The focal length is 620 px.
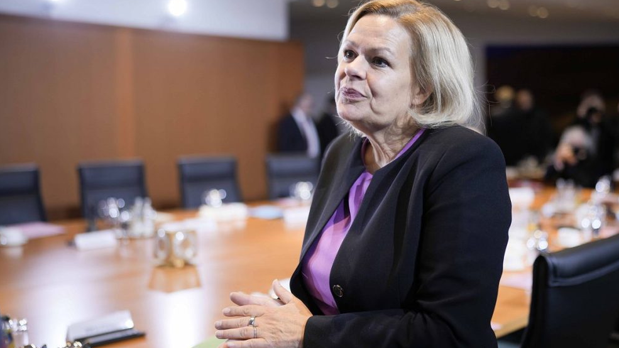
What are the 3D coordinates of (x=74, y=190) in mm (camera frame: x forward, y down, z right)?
(6158, 166, -2338)

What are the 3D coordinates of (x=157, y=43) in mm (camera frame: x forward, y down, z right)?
(6695, -1411, -1645)

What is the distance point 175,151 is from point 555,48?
815 centimetres

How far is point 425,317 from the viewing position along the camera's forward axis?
130 cm

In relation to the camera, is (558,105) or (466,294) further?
(558,105)

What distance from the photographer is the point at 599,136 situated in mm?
6369

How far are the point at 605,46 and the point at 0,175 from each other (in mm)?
11270

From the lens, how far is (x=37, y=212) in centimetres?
397

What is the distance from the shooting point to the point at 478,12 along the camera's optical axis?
10410 millimetres

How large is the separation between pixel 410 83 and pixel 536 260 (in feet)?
1.77

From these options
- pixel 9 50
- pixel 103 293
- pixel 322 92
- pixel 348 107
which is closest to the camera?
pixel 348 107

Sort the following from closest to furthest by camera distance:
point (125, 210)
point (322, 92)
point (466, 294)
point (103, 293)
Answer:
point (466, 294) → point (103, 293) → point (125, 210) → point (322, 92)

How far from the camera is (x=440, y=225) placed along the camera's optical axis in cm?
130

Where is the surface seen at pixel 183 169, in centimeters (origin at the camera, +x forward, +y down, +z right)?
(462, -3, -94)

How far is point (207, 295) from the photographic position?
207cm

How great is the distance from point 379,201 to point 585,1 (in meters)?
8.80

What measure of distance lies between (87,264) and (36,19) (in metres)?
4.09

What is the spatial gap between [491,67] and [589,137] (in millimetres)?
5515

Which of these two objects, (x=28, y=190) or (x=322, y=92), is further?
(x=322, y=92)

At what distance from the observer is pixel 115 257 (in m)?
2.68

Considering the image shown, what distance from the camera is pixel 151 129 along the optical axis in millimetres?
6704

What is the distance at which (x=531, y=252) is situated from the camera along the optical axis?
2529mm
